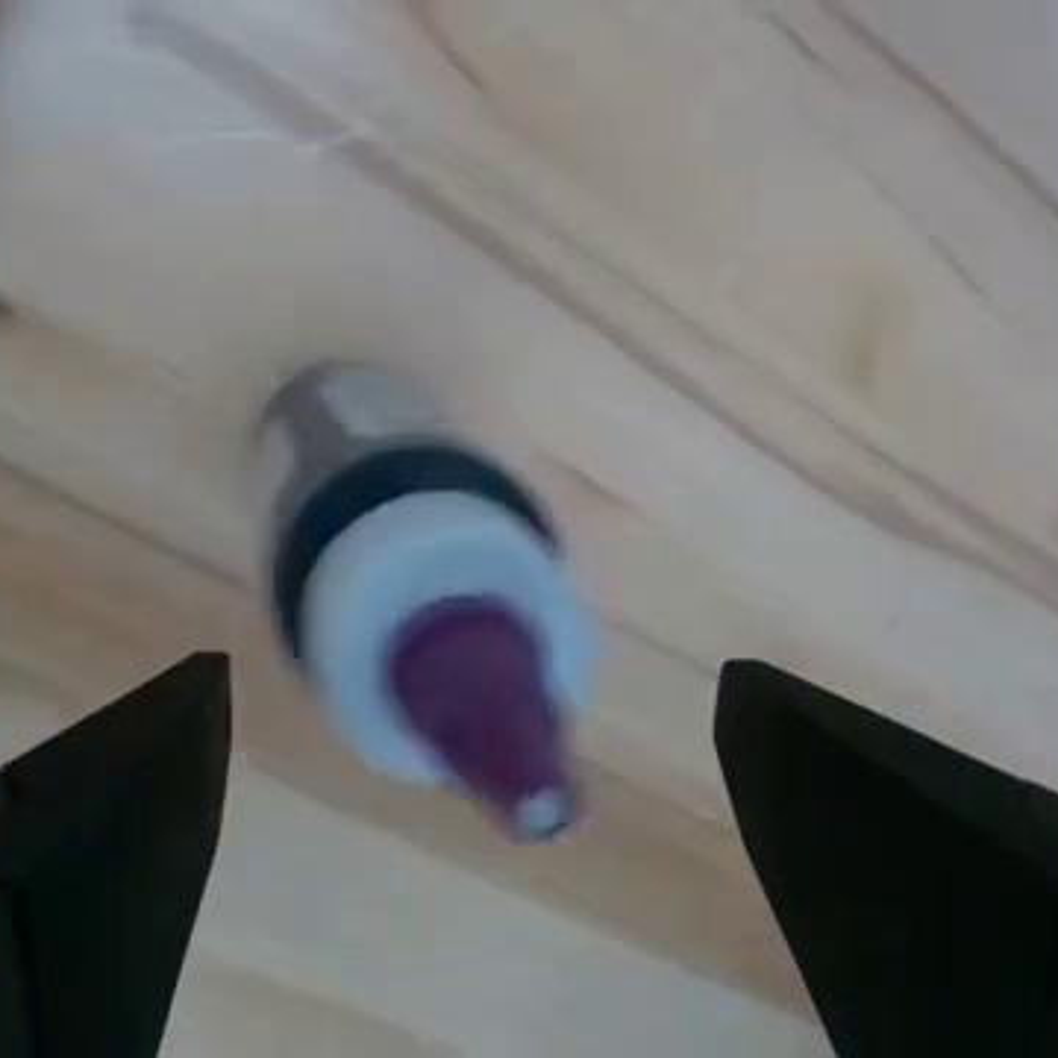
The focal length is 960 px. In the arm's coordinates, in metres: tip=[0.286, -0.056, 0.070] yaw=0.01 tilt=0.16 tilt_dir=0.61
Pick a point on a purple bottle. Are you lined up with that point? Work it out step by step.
Purple bottle: pixel (418, 601)
Going straight down, the gripper lands at: (481, 693)
Error right in the picture ≈ -0.010 m
Error up in the picture ≈ 0.016 m
Picture right, in the arm's axes = (cos(yaw), sin(yaw)) = (cos(0.01), sin(0.01)) = (1.000, 0.010)
Picture up, in the arm's axes = (-sin(yaw), cos(yaw)) = (-0.010, 1.000)
Move = error right * picture right + error up * picture up = -0.010 * (1.000, 0.010) + 0.016 * (-0.010, 1.000) = (-0.010, 0.016) m
Goal = tip + move = (0.286, -0.056) + (-0.010, 0.016) = (0.276, -0.040) m
Length of the move = sqrt((-0.010)^2 + 0.016^2) = 0.019 m
Lined up (within 0.02 m)? 0.019 < 0.02, so yes
